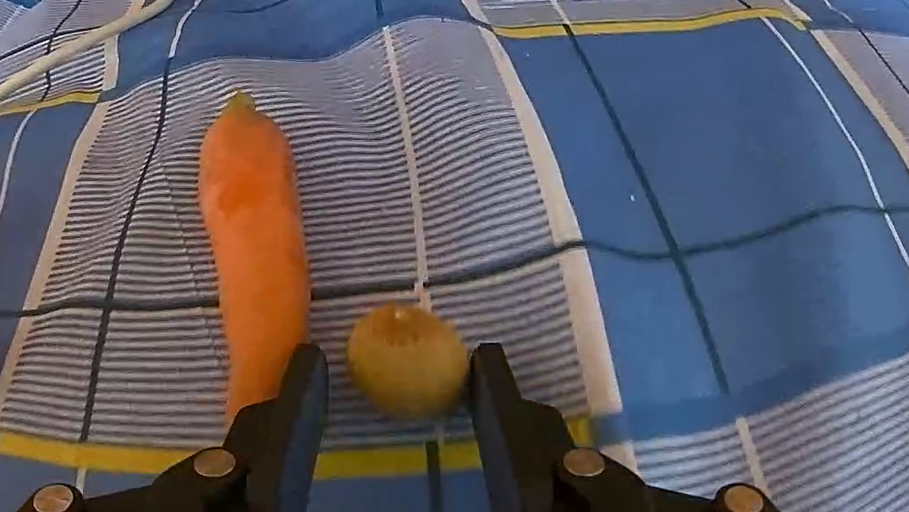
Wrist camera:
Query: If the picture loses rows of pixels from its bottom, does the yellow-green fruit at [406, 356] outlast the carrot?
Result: no
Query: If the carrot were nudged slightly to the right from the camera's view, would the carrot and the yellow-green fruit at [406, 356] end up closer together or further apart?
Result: closer together
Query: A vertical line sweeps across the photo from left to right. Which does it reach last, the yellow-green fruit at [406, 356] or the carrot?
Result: the yellow-green fruit
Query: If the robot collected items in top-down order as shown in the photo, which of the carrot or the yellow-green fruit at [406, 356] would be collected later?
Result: the yellow-green fruit
